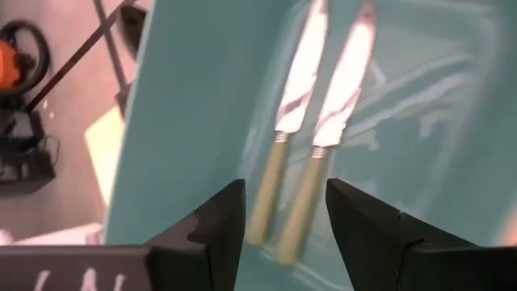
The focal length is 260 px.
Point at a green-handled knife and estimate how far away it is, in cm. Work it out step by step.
Pixel: (342, 97)
Edge pixels: (315, 128), (340, 136)
Size in the image = √((340 - 315)² + (136 - 128)²) = 26 px
True size ≈ 2.1 cm
Distance = focal length × true size / size in the image = 260 × 2.1 / 26 = 21.0 cm
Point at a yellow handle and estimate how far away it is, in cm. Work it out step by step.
Pixel: (273, 174)
Edge pixels: (255, 244), (280, 143)
Size in the image = √((280 - 255)² + (244 - 143)²) = 104 px
True size ≈ 9.5 cm
Distance = focal length × true size / size in the image = 260 × 9.5 / 104 = 23.8 cm
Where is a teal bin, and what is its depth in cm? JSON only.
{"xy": [424, 153], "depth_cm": 18.0}
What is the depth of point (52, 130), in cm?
192.5
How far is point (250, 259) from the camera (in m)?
0.232
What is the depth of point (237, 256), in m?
0.093
